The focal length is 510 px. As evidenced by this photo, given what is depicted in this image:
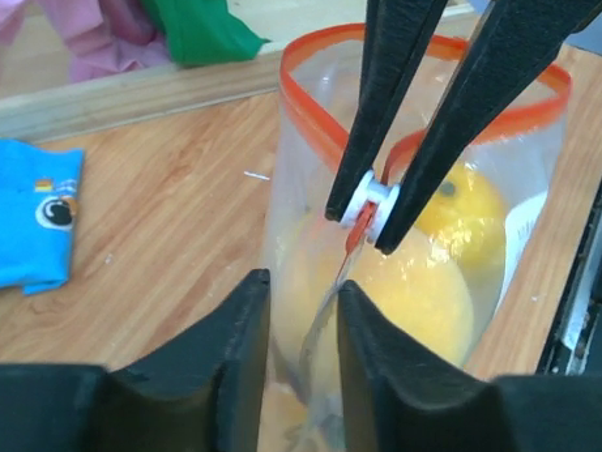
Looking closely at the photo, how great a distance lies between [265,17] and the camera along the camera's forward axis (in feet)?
2.10

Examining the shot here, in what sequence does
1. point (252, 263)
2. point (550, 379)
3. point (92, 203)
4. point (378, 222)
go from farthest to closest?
point (92, 203)
point (252, 263)
point (378, 222)
point (550, 379)

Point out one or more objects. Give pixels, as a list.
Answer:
- yellow-orange fruit [415,298]
- yellow lemon [462,203]

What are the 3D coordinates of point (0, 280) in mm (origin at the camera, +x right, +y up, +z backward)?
(-238, -43, -402)

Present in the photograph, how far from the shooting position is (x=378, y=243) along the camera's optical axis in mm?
124

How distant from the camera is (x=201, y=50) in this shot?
46.0 cm

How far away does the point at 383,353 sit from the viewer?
8.9cm

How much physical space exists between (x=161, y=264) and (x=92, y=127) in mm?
185

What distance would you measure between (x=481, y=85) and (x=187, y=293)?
366 mm

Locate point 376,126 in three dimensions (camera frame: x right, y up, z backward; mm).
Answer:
(17, 22, -111)

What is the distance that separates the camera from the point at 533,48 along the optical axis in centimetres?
9.4

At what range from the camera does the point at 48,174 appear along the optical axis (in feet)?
1.60

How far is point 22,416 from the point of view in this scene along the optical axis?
0.03 metres

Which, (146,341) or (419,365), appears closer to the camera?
(419,365)

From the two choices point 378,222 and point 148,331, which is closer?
point 378,222

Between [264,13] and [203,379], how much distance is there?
641mm

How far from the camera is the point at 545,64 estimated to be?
9.6cm

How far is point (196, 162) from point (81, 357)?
21.1 cm
